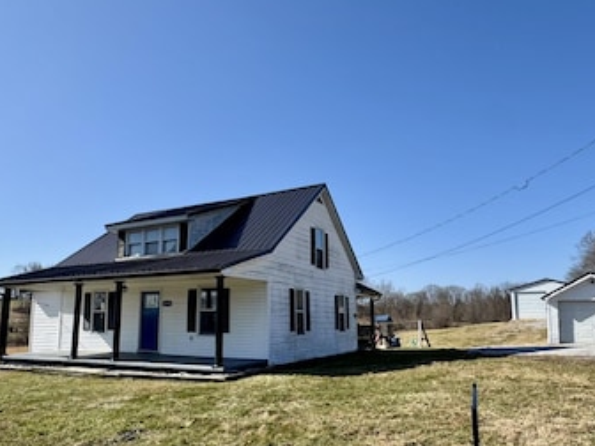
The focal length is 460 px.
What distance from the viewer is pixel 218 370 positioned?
10.5m

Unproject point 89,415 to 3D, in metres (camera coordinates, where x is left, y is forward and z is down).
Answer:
(3.32, 6.86, 3.07)

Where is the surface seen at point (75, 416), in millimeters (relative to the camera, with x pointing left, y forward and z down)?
(3491, 6744, 3055)

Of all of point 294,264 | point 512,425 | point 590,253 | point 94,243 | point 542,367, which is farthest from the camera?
point 590,253

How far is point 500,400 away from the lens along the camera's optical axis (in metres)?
7.37

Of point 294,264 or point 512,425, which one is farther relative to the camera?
point 294,264

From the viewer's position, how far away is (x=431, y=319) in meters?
46.7

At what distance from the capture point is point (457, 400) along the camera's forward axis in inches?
289

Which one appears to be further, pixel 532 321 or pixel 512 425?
pixel 532 321

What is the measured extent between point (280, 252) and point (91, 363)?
6235 mm

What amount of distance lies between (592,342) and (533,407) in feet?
57.0

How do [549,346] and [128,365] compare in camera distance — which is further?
[549,346]

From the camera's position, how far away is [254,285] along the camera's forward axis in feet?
44.0

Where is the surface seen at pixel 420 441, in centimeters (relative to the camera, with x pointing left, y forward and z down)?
(-143, 535, 260)

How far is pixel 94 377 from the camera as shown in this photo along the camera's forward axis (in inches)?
432

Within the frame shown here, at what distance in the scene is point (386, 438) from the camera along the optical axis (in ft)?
18.2

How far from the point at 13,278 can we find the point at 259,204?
28.7 feet

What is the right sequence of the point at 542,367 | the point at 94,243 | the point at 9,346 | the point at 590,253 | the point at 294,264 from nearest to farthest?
the point at 542,367 → the point at 294,264 → the point at 94,243 → the point at 9,346 → the point at 590,253

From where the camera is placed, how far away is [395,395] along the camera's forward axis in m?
8.02

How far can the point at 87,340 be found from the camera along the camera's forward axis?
609 inches

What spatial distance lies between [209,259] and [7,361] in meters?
7.46

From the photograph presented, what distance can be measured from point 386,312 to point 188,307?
4005 centimetres

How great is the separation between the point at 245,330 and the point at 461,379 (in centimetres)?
623
